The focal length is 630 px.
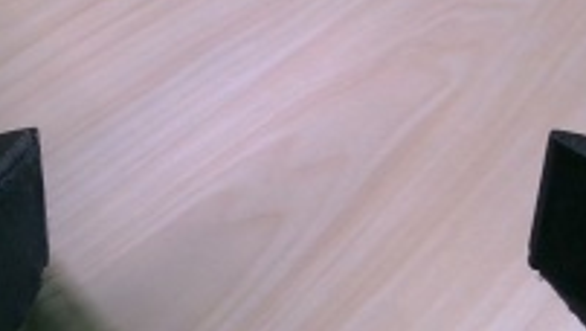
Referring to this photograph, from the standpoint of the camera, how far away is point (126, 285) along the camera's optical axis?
24.0 centimetres

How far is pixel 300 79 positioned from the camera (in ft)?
0.97

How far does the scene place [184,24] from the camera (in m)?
0.29

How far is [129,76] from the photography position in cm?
27.8

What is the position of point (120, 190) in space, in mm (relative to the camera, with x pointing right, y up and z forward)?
(-71, -10, 255)

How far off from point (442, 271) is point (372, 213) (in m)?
0.04

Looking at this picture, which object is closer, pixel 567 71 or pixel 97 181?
pixel 97 181

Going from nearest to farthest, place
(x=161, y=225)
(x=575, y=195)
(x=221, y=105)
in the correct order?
(x=575, y=195), (x=161, y=225), (x=221, y=105)

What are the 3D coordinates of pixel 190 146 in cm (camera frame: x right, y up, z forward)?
(-4.5, 0.8, 26.9)

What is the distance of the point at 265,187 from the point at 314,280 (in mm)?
43

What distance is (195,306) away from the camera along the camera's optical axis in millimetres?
243

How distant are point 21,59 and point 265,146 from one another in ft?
0.38

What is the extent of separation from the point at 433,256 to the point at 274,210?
7.0 cm

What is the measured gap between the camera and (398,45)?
31.7 cm

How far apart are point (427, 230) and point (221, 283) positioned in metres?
0.09

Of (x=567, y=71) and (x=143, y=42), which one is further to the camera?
(x=567, y=71)

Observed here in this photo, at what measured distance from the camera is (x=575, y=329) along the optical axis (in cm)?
27.2

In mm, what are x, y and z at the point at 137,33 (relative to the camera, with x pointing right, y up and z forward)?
(-73, 62, 288)

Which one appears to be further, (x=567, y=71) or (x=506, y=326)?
(x=567, y=71)

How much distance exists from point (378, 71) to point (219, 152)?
9.1 cm

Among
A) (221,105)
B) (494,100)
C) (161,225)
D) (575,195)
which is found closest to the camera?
(575,195)

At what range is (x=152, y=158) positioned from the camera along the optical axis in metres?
0.26

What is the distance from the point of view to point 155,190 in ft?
0.85
